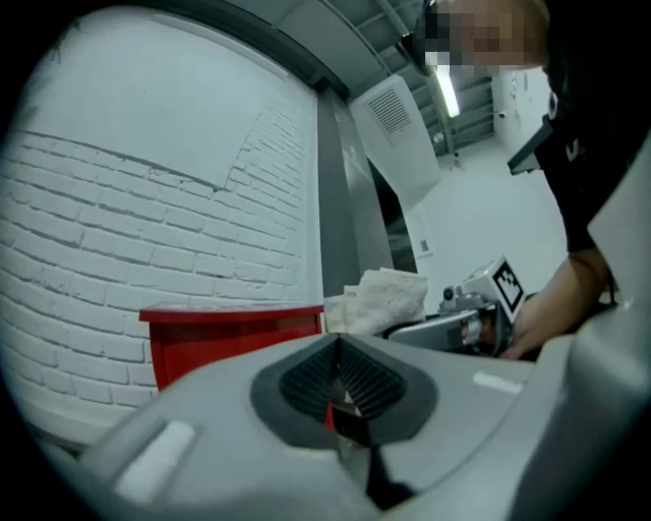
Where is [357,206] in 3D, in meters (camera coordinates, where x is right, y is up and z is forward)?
(0.129, 0.251, 0.703)

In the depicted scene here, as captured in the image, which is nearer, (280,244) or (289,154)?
(280,244)

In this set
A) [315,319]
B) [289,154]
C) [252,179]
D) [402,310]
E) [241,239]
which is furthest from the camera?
[289,154]

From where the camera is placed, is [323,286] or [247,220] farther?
[323,286]

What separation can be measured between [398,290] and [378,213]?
2.915 ft

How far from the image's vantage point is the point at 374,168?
229.4cm

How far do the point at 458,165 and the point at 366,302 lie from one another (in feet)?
12.89

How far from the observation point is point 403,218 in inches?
115.24

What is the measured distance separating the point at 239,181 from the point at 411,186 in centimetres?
317.2

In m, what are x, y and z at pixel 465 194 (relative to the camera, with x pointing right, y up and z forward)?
(2.563, 1.212, 2.224)

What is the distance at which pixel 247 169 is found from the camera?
0.56 m

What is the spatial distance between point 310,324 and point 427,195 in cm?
343.3

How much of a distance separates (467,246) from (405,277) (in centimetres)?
307.2

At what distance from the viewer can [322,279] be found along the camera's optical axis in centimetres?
67.5

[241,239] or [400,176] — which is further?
[400,176]

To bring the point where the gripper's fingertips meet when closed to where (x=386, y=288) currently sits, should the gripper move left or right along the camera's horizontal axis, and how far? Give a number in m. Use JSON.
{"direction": "right", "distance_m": 0.042}

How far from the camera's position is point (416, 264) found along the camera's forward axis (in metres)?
2.67

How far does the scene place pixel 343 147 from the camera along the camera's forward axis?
0.82 metres

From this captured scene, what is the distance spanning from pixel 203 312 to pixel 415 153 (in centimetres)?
298.7

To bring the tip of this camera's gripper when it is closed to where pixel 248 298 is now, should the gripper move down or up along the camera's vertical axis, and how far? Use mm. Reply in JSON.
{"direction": "down", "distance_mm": 78}

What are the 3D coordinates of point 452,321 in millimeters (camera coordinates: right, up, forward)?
(115, -59, 116)

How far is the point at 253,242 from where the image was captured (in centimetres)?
52.1

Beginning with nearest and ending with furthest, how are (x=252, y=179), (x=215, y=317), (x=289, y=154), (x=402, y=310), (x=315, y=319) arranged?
(x=402, y=310) < (x=215, y=317) < (x=315, y=319) < (x=252, y=179) < (x=289, y=154)

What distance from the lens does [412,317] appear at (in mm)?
132

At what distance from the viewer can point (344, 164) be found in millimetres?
740

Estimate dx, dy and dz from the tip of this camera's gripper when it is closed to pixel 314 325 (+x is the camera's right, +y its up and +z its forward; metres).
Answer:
(-0.045, -0.104, 0.233)

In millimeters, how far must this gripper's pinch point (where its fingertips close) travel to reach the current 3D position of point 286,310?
211
